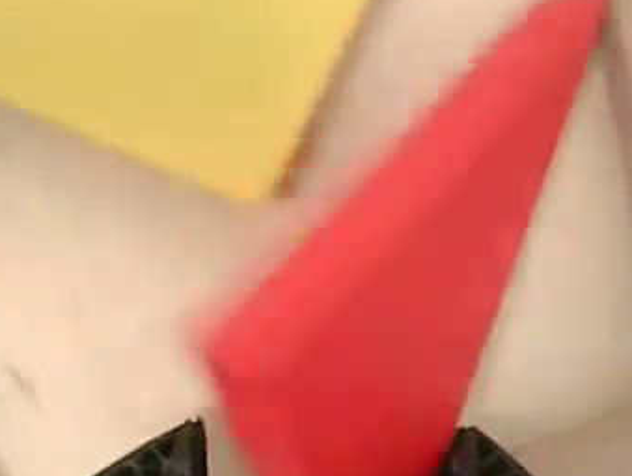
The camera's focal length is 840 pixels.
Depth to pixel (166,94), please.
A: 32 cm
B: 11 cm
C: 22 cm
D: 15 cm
B
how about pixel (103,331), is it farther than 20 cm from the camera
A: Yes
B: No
B
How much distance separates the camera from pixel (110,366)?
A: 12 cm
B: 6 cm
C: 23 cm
A
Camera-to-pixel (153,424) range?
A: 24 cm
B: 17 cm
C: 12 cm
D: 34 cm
C
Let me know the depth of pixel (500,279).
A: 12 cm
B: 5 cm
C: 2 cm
A
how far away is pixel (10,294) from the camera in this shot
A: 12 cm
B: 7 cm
A
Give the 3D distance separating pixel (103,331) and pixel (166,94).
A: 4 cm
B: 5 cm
A
